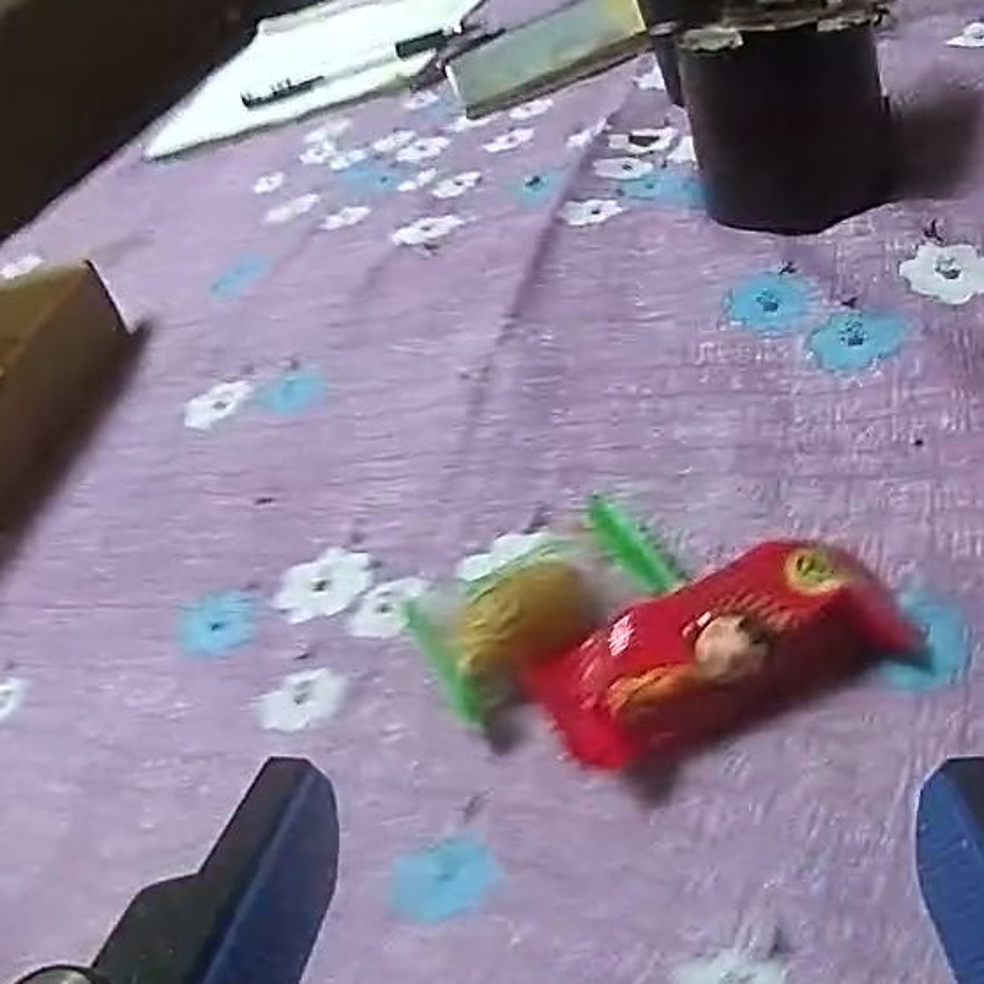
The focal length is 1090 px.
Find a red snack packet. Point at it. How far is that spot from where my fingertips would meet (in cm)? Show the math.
Where the fingertips would meet: at (639, 787), depth ≈ 12.9 cm
Red snack packet: at (700, 658), depth ≈ 18.2 cm
Ahead = object depth - fingertip depth = 18.2 - 12.9 = 5.3 cm
Right of the fingertips ≈ 1.1 cm
Down from the fingertips ≈ -0.8 cm
Total distance = √(ahead² + right² + down²) = √(5.3² + 1.1² + (-0.8)²) = 5.5 cm
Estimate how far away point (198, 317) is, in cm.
38.7
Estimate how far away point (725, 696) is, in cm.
18.5
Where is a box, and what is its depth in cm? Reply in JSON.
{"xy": [13, 363], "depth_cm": 33.2}
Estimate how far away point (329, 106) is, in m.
0.546
